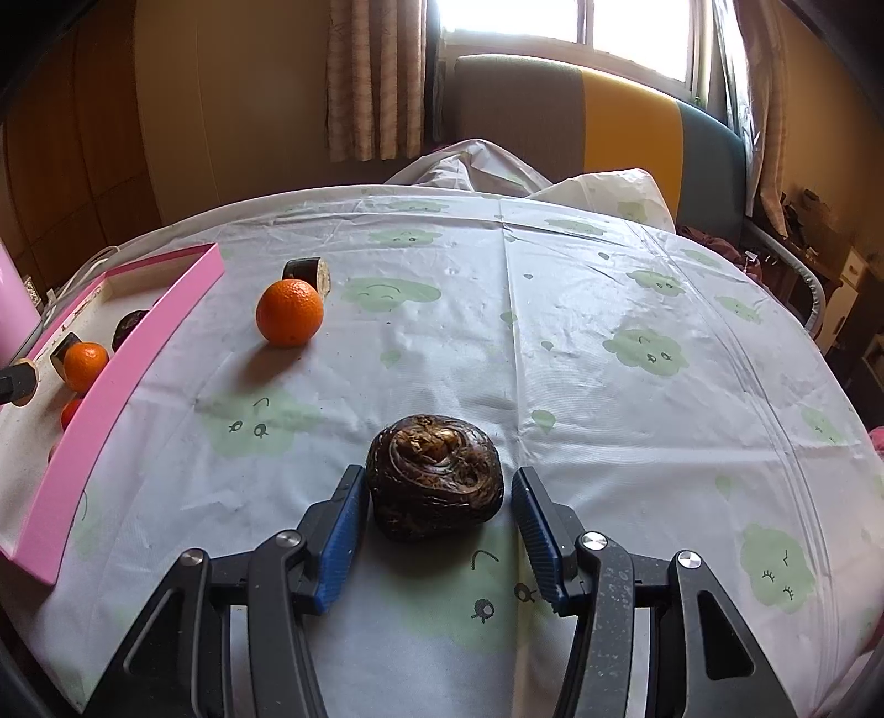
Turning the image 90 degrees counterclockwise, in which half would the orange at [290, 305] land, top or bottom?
bottom

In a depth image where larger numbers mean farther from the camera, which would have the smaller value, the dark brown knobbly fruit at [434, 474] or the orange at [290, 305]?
the dark brown knobbly fruit

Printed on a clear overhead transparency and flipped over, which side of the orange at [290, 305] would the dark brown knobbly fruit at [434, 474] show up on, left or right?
left

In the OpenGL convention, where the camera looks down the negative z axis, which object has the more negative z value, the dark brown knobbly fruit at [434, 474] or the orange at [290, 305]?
the orange

